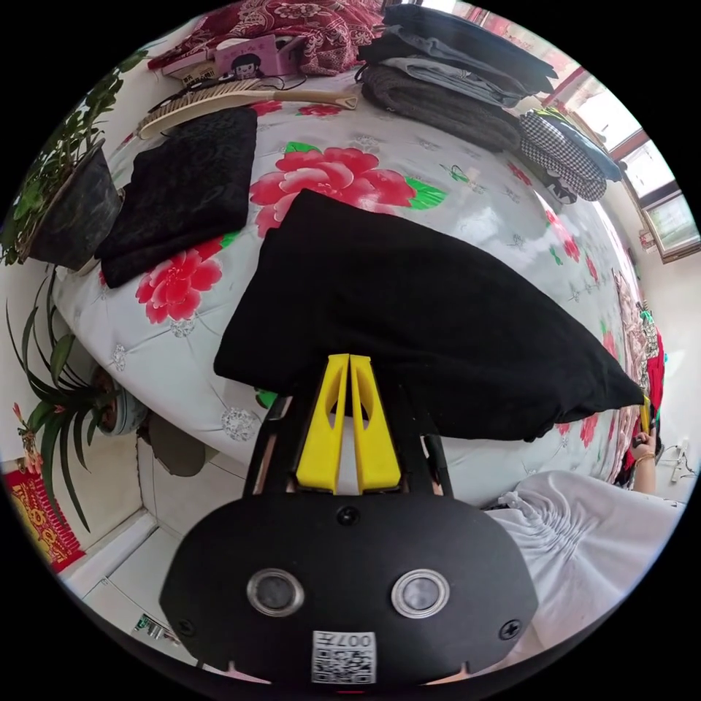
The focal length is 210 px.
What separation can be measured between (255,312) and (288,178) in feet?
0.623

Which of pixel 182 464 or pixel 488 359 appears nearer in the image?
pixel 488 359

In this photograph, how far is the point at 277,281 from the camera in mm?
166

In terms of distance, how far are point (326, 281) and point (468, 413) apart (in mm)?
180

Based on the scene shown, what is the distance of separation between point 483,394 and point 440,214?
0.744ft

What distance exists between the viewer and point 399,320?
0.575 feet

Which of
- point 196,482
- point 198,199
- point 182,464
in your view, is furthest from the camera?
point 196,482

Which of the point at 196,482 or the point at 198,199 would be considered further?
the point at 196,482

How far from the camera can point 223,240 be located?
0.597 feet

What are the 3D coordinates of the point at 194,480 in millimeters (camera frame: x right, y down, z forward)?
(-899, 712, 828)

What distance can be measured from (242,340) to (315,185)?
0.674ft

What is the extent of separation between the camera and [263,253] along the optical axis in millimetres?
171

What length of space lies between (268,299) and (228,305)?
0.050 meters

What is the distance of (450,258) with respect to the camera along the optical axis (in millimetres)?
188

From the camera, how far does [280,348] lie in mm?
164

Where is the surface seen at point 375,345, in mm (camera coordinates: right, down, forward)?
(20, -9, 173)

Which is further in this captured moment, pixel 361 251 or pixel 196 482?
pixel 196 482

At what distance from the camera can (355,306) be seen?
0.172 m

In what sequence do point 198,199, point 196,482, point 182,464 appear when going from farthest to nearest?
1. point 196,482
2. point 182,464
3. point 198,199

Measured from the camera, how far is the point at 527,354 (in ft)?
0.637

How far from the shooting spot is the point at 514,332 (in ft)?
0.642

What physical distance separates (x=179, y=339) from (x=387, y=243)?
0.747 ft

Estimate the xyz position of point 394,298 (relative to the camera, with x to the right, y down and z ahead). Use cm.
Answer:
(3.8, -5.2, 17.8)
